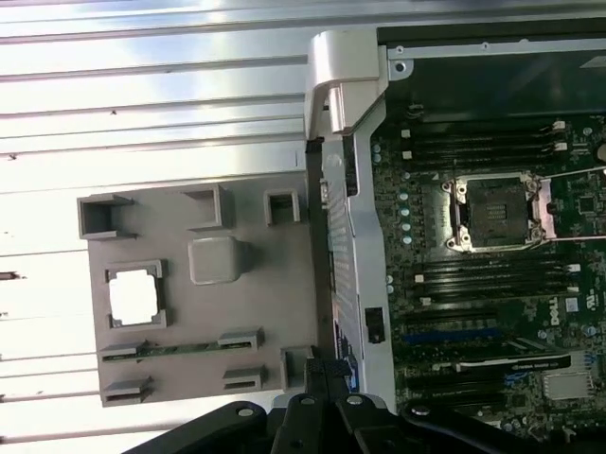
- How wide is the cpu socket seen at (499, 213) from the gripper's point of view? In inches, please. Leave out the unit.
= 3.6
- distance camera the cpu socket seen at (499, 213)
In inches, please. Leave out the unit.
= 14.2
